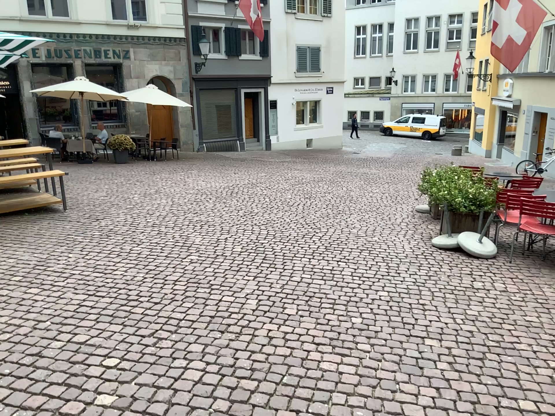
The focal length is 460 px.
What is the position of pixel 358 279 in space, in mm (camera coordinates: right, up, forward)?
(862, -724, 4684)

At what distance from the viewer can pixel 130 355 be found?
295 cm

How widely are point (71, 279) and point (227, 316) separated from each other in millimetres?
1741

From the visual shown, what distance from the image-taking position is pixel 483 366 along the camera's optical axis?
299 centimetres

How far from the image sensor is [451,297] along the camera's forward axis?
13.9 feet

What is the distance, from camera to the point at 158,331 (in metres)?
3.33

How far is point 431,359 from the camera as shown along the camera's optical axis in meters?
3.05

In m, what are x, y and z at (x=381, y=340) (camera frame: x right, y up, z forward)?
(0.78, -0.95, 3.32)

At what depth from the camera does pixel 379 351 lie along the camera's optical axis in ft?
10.3

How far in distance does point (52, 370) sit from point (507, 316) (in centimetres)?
345

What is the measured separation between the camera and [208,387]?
262 cm

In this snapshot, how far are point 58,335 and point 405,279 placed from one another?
10.6ft

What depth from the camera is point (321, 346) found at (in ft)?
10.5

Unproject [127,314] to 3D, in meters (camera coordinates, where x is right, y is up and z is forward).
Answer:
(-1.13, -0.83, 3.61)

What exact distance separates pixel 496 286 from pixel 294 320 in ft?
7.45

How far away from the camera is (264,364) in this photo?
2.92 m
